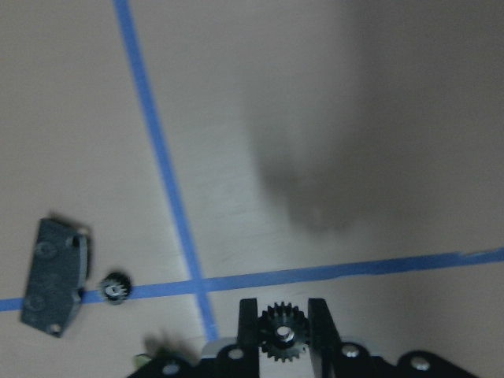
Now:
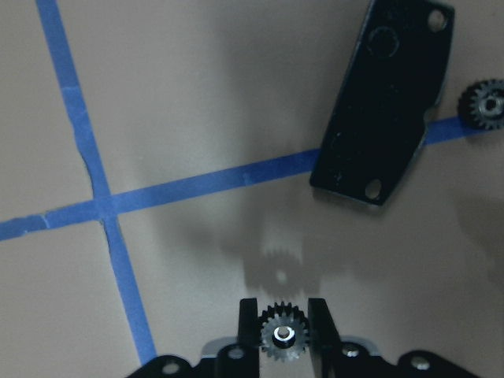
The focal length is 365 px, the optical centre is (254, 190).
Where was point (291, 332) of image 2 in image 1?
moved
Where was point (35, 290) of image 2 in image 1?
out of view
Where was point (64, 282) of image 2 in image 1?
out of view
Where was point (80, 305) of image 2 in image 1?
out of view
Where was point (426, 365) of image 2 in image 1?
on the gripper
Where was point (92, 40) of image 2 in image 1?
out of view
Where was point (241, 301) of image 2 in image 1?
on the gripper
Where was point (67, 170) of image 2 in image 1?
out of view
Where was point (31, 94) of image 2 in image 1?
out of view
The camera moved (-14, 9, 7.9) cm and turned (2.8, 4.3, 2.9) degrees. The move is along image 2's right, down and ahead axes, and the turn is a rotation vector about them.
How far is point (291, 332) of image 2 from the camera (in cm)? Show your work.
In image 1: it moved, so can't triangulate
Estimated depth ≈ 15.2 cm
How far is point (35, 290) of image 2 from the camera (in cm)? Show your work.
In image 1: out of view, so can't triangulate
Estimated depth ≈ 18.8 cm
